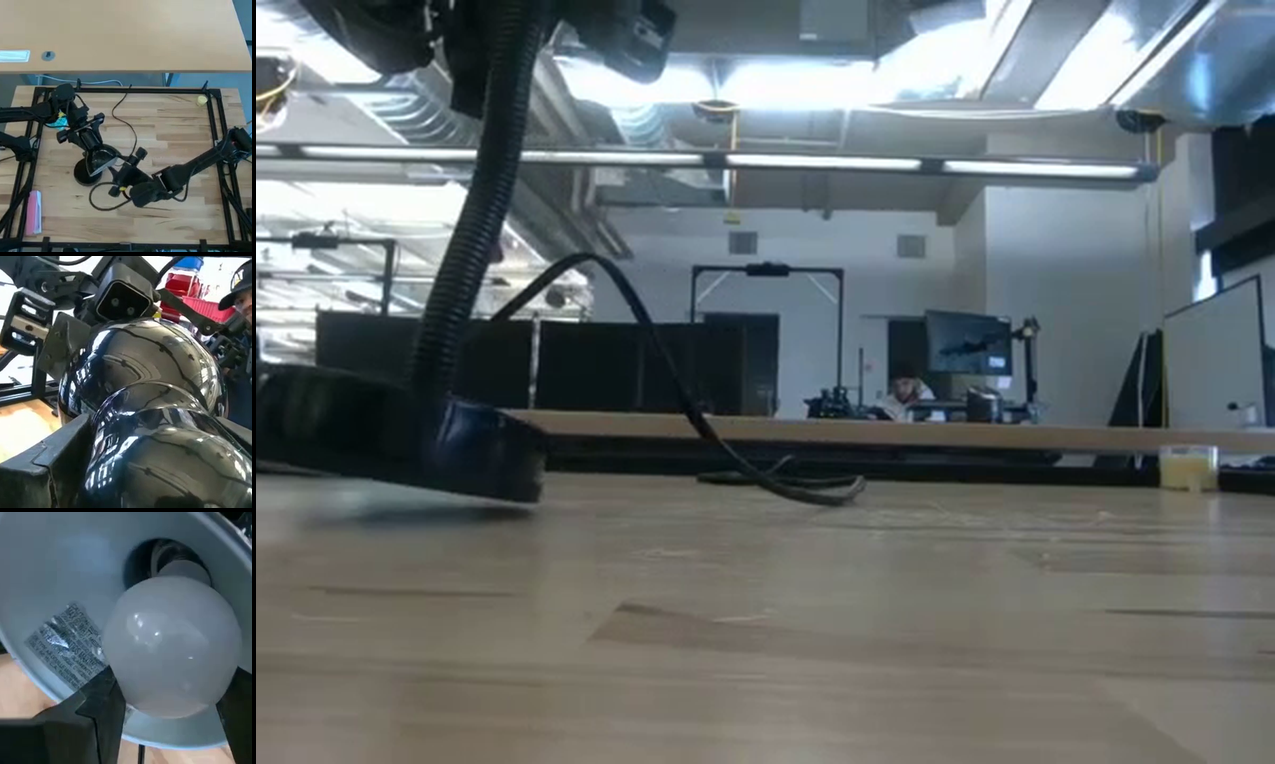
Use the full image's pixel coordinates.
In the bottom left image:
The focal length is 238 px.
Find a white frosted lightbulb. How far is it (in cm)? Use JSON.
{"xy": [172, 647], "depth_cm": 7.5}
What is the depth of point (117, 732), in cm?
8.2
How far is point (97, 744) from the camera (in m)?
0.06
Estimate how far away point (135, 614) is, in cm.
7.8
